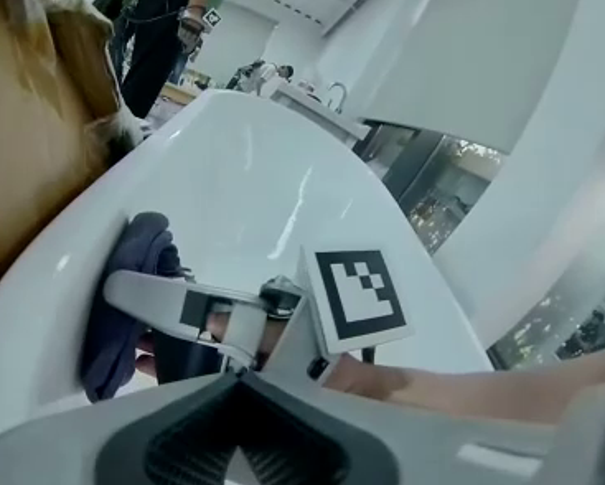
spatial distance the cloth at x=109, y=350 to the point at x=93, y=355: 15 mm
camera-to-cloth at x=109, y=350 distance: 117 mm
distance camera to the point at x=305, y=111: 1192 mm
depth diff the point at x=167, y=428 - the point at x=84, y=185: -114 mm
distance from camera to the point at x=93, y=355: 114 mm
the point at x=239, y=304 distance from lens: 134 mm
